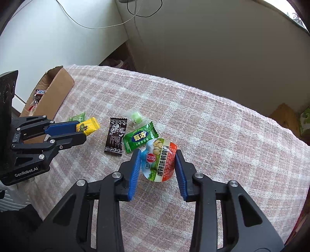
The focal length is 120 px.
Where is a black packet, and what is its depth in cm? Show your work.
Pixel: (115, 135)
Edge pixels: (112, 154), (119, 118)
Apparent size = sqrt((119 - 112)^2 + (154 - 118)^2) = 37 px
True size ≈ 5.1 cm
Distance from the camera = focal length * true size / apparent size = 120 * 5.1 / 37 = 16.5 cm
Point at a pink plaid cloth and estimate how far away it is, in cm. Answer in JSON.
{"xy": [212, 126], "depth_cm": 14.6}
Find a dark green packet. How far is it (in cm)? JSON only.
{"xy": [140, 136], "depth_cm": 15.1}
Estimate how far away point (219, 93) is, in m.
0.59
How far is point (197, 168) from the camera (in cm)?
12.8
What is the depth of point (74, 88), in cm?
24.5
